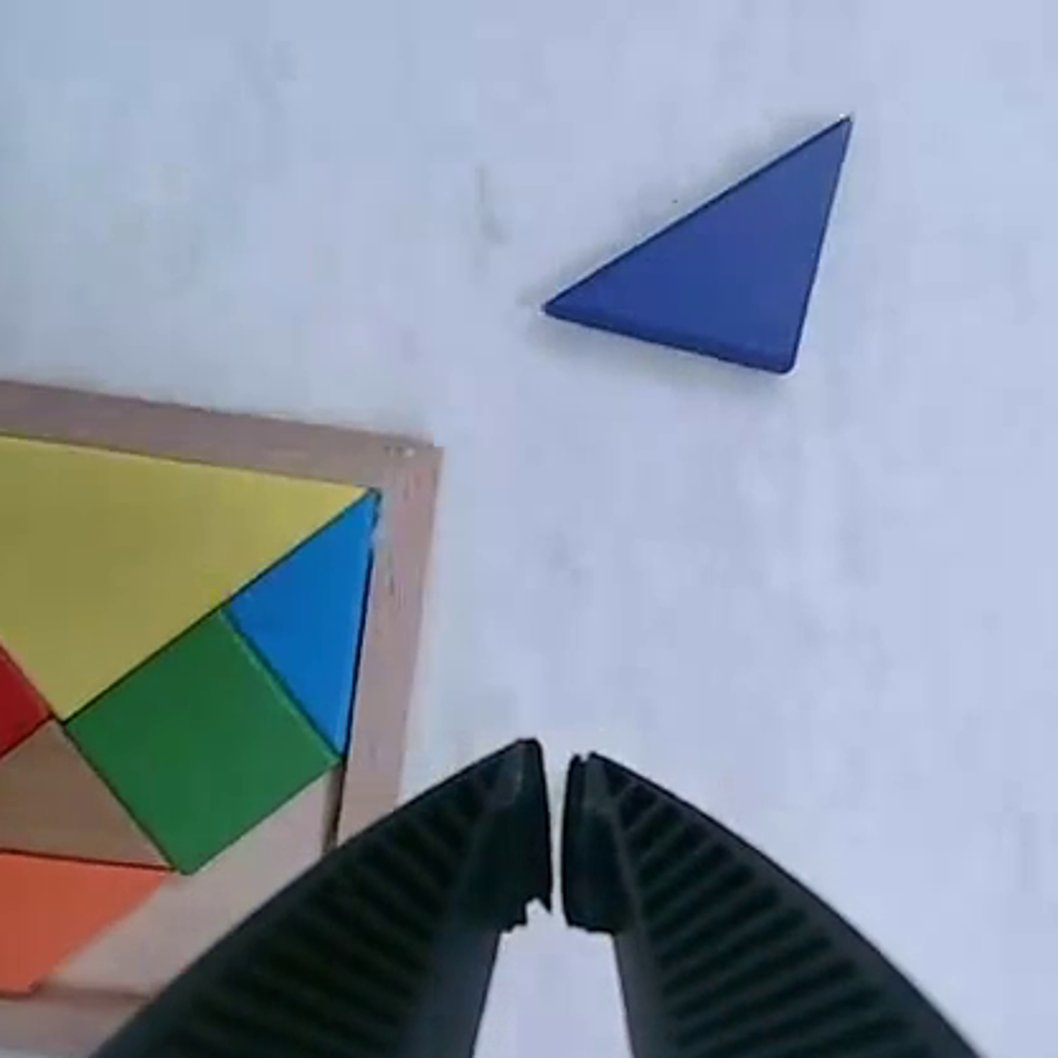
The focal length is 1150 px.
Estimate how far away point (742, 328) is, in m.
0.22
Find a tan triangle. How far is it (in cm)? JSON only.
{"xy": [36, 803], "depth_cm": 21.8}
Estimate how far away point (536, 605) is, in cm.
22.3
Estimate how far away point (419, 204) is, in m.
0.22
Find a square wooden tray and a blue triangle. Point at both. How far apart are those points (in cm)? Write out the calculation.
Square wooden tray: at (407, 666), depth ≈ 22.2 cm
Blue triangle: at (721, 257), depth ≈ 21.9 cm
Difference across the image ≈ 9.9 cm
Depth difference = 22.2 − 21.9 = 0.3 cm
Distance = √(difference across the image² + depth difference²) = √(9.9² + 0.3²) = 9.9 cm
